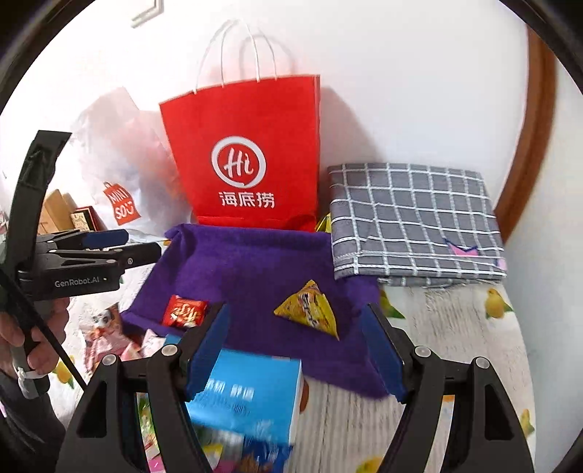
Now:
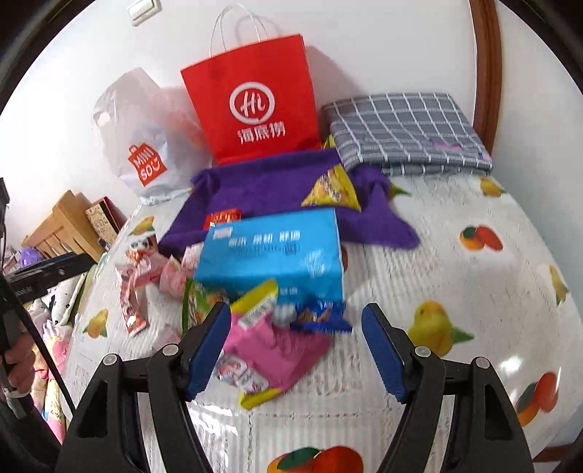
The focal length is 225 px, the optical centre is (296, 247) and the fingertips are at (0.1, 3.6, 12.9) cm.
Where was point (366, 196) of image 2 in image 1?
[351, 317]
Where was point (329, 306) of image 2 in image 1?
[272, 459]
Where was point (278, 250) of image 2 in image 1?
[227, 407]
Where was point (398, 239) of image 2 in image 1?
[368, 389]
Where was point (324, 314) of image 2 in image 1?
[265, 466]
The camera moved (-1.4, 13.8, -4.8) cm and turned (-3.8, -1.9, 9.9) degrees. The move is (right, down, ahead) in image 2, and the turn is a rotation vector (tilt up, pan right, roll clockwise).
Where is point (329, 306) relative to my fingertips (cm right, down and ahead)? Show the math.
Same point in image 1: (272, 459)
Lens distortion: too large to triangulate
Estimated depth ≈ 20.8 cm
Right of the camera ≈ 3.2 cm
Down from the camera ≈ 5.7 cm
Offset = (right, down, depth) - fingertips = (3.2, 5.7, 20.8) - (0.1, 3.6, 12.9) = (3.1, 2.1, 7.9) cm
Is that point where the fingertips would close? no
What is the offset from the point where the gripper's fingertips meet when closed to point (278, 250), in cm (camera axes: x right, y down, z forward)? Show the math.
Same point in image 1: (227, 407)
Lens distortion: too large to triangulate
Estimated depth ≈ 21.8 cm
Right of the camera = (x - centre x) * depth / focal length = (278 - 296) * 21.8 / 225 = -1.7 cm
Down from the camera = (y - centre y) * depth / focal length = (250 - 247) * 21.8 / 225 = 0.3 cm
Offset = (right, down, depth) - fingertips = (-1.7, 0.3, 21.8) - (0.1, 3.6, 12.9) = (-1.8, -3.3, 8.9) cm
Is that point where the fingertips would close? no
